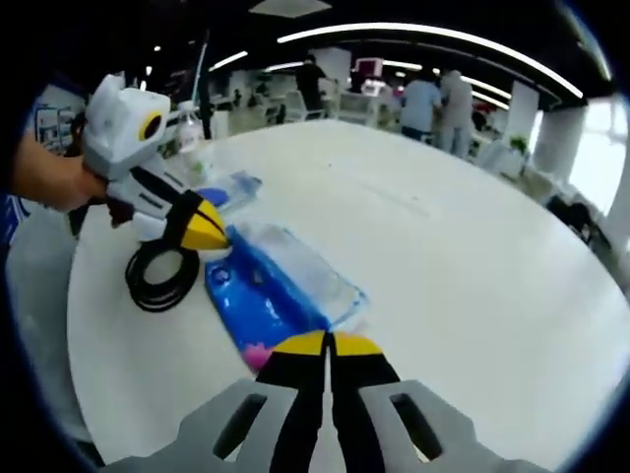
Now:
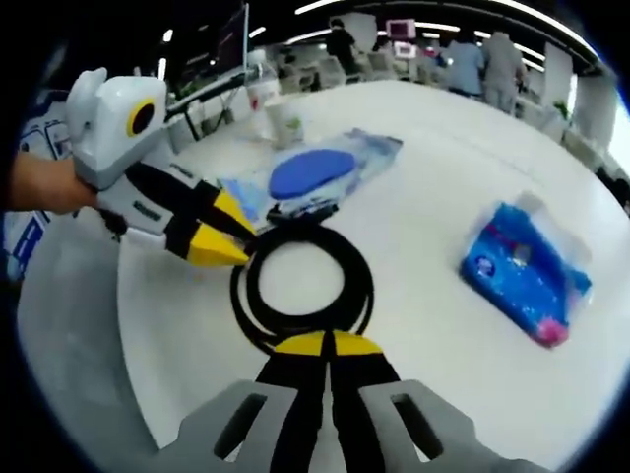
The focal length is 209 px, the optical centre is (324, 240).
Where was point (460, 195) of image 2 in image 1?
[295, 224]
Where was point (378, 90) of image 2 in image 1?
[308, 130]
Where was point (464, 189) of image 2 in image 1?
[303, 219]
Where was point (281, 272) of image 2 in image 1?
[153, 268]
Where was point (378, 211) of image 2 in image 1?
hidden
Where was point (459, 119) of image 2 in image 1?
[363, 156]
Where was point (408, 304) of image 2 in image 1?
[205, 294]
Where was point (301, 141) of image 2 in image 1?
[204, 180]
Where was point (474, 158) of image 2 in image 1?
[343, 191]
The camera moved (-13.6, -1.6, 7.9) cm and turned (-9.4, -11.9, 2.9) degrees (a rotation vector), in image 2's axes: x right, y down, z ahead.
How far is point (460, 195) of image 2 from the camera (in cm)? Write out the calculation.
Match in image 1: (295, 224)
Lens distortion: too large to triangulate
Depth by eye ≈ 19.4 cm
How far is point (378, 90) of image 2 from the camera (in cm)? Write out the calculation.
Match in image 1: (308, 130)
Lens distortion: too large to triangulate
Depth by eye ≈ 59.3 cm
